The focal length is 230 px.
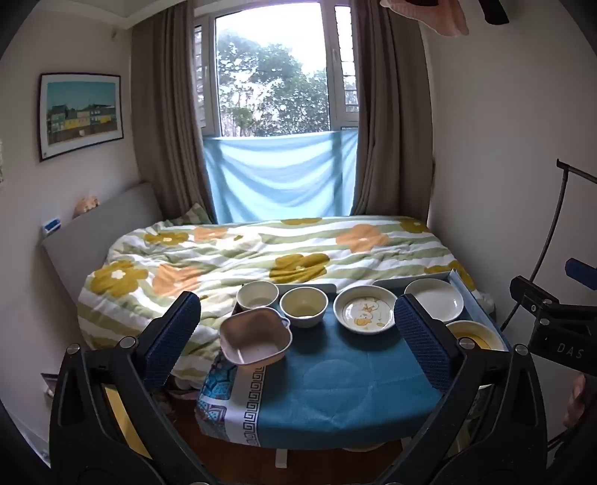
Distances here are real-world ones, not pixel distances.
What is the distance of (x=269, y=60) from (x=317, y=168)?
2.893 feet

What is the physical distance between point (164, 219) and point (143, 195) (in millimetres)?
293

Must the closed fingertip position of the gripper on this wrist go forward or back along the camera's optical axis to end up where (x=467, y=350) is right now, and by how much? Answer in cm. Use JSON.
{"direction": "back", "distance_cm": 7.1}

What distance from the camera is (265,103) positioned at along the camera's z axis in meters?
1.424

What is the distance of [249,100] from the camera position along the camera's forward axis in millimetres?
1410

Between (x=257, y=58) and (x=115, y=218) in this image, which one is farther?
(x=257, y=58)

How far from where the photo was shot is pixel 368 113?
1.258 m

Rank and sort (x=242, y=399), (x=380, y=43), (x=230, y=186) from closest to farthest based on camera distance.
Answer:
1. (x=242, y=399)
2. (x=380, y=43)
3. (x=230, y=186)

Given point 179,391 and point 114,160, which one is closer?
point 179,391

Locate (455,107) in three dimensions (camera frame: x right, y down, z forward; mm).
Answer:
(861, -679, 906)

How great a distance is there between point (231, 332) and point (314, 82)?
5.154 ft

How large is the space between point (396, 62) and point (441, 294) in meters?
1.406

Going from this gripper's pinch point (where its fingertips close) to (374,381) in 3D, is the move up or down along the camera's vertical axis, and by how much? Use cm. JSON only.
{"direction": "down", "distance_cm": 24.4}

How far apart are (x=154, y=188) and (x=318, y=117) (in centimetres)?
130.3

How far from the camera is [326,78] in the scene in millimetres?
1343

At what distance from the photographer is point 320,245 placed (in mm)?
1160

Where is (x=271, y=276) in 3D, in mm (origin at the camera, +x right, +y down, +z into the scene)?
(-112, 190, 954)

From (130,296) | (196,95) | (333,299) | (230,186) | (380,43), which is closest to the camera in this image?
(333,299)

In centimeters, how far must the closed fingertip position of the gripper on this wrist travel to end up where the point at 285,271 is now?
86.4

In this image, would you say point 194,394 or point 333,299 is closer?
point 333,299

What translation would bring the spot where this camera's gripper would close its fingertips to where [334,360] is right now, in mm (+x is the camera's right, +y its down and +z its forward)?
(73, 222, 270)

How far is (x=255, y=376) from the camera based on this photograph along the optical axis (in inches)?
14.72

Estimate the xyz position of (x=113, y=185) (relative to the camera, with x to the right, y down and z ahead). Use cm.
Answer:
(-117.4, -28.7, 109.5)

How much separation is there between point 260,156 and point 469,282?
1.460m

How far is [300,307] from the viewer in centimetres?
53.3

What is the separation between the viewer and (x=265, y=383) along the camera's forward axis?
36.0 centimetres

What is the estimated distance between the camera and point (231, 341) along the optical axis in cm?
43.9
